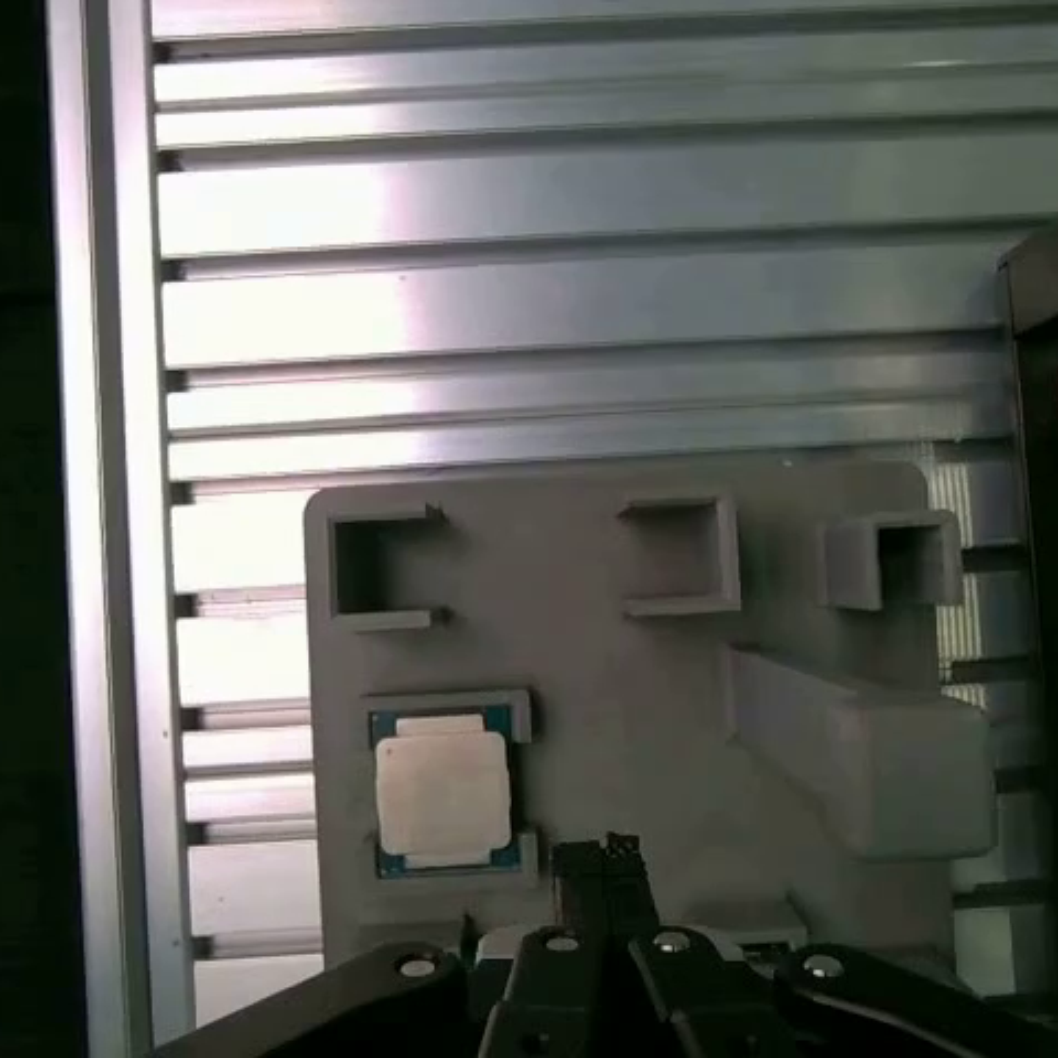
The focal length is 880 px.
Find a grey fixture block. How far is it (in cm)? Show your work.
Pixel: (860, 578)
Endpoints: (820, 565), (959, 555)
Apparent span = √((959 - 820)² + (565 - 555)²) = 139 px
True span ≈ 4.5 cm
Distance from the camera = focal length × true span / apparent span = 880 × 4.5 / 139 = 28.5 cm
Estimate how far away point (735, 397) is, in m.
0.313
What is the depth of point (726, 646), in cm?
30.2
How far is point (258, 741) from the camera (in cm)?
30.7
